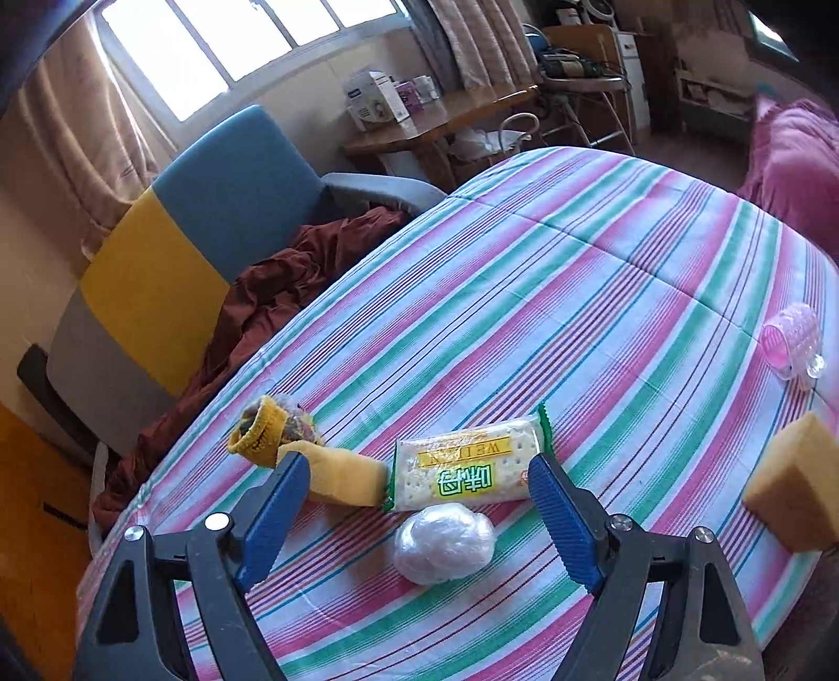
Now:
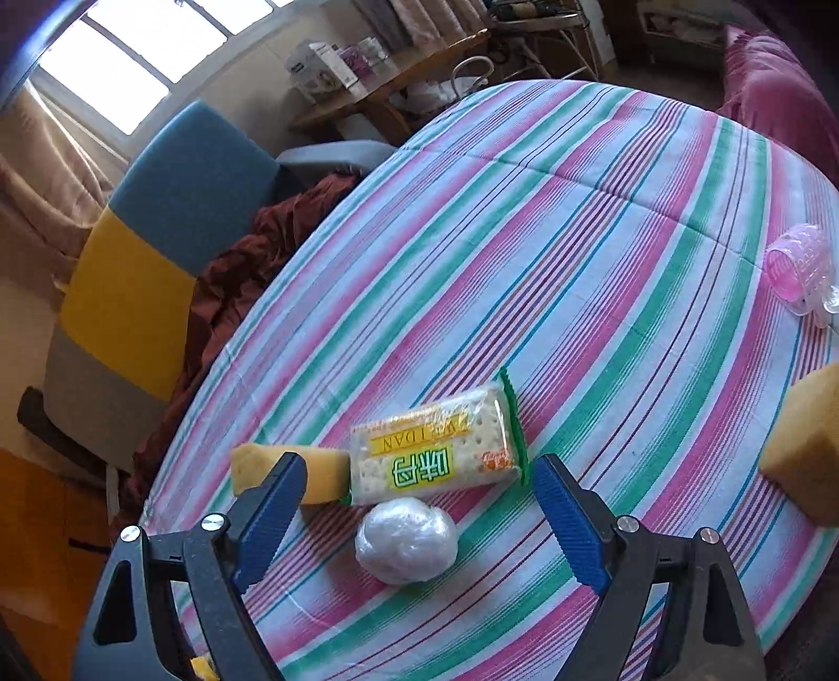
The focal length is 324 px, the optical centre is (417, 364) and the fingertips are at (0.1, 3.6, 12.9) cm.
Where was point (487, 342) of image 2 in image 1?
[526, 382]
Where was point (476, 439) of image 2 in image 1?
[516, 460]
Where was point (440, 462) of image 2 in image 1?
[483, 476]
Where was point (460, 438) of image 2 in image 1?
[502, 458]
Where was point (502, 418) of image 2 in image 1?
[538, 445]
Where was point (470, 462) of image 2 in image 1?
[509, 478]
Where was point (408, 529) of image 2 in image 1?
[457, 528]
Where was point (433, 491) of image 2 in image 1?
[473, 500]
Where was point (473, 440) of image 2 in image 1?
[513, 460]
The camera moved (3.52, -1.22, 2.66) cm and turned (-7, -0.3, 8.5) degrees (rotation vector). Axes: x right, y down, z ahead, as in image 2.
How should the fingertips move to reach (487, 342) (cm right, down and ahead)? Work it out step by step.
Same point in image 1: (526, 382)
Lens distortion: too large to triangulate
Depth by eye ≈ 19.2 cm
Right of the camera = (x - centre x) × depth / focal length = (487 - 417) × 19.2 / 324 = 4.1 cm
Down from the camera = (y - centre y) × depth / focal length = (342 - 364) × 19.2 / 324 = -1.3 cm
Offset = (right, down, depth) - fingertips = (4.1, -1.3, 19.2) - (0.1, 3.6, 12.9) = (4.0, -4.9, 6.3) cm
Is that point where the fingertips would close? no
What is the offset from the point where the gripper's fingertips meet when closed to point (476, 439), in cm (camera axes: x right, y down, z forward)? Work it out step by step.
Same point in image 1: (516, 460)
Lens distortion: too large to triangulate
Depth by eye ≈ 15.0 cm
Right of the camera = (x - centre x) × depth / focal length = (476 - 417) × 15.0 / 324 = 2.7 cm
Down from the camera = (y - centre y) × depth / focal length = (439 - 364) × 15.0 / 324 = 3.5 cm
Offset = (right, down, depth) - fingertips = (2.7, 3.5, 15.0) - (0.1, 3.6, 12.9) = (2.6, -0.1, 2.1) cm
Is that point where the fingertips would close? no
